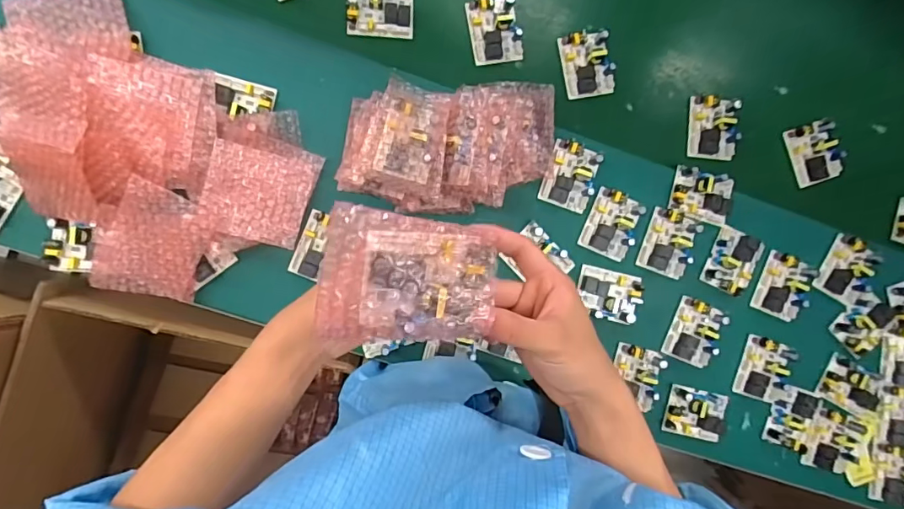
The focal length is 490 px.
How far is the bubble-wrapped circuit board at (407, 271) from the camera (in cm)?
31.6
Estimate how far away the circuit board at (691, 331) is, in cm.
64.6
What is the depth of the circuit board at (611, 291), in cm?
63.2
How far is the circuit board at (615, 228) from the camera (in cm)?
63.6
